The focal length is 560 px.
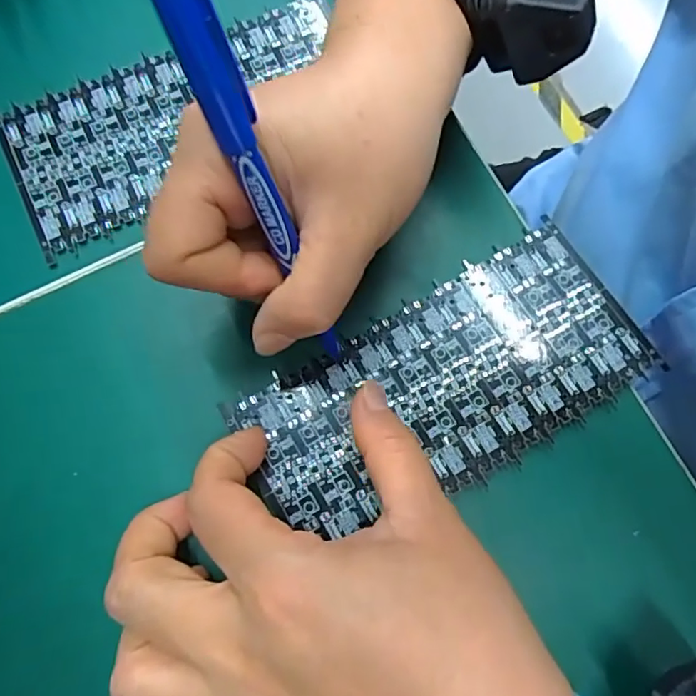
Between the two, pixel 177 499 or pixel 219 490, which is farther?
pixel 177 499

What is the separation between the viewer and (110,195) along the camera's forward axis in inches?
9.71

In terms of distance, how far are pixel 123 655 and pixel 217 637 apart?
0.04 metres

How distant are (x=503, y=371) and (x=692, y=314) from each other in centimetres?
7.2

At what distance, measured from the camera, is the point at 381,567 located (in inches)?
6.28

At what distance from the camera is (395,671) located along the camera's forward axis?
0.15 meters

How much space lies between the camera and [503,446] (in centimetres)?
21.9

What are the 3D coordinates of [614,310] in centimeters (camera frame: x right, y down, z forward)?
(11.2, -1.6, 23.4)

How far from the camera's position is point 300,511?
21.3 cm

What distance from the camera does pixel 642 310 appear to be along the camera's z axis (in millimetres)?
262

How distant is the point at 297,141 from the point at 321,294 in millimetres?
47

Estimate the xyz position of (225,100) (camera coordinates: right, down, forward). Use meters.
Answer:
(-0.034, -0.068, 0.154)

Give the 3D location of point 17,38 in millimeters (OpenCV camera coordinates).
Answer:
(-164, -154, 277)

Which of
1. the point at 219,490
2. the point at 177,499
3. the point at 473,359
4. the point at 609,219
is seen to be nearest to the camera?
the point at 219,490

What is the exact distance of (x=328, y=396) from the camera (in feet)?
0.74

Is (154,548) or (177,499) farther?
(177,499)

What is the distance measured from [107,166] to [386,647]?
0.733 feet

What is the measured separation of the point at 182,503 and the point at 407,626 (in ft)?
0.31

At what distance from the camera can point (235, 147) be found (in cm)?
15.9

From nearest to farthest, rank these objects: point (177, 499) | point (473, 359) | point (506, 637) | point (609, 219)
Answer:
1. point (506, 637)
2. point (177, 499)
3. point (473, 359)
4. point (609, 219)

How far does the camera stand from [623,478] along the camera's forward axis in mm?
224

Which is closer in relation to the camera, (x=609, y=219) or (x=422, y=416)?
(x=422, y=416)

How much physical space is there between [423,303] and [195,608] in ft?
0.47
